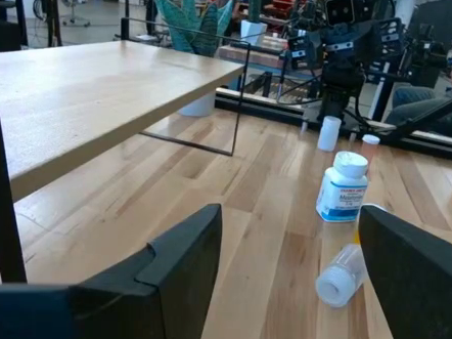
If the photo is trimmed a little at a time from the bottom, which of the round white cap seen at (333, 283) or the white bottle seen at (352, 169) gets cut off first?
The round white cap
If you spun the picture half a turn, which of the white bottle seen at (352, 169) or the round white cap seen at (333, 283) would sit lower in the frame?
The white bottle
